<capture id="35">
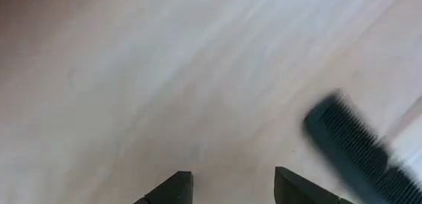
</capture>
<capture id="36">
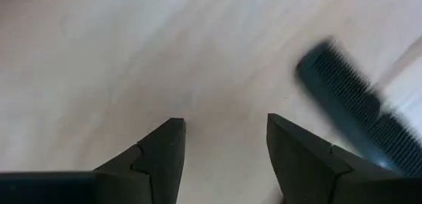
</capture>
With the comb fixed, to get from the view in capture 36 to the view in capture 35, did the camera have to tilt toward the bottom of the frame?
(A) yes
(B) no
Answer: B
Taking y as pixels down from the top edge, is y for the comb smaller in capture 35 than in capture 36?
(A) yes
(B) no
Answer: B
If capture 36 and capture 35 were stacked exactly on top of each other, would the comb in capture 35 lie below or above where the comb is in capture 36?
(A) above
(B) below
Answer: B
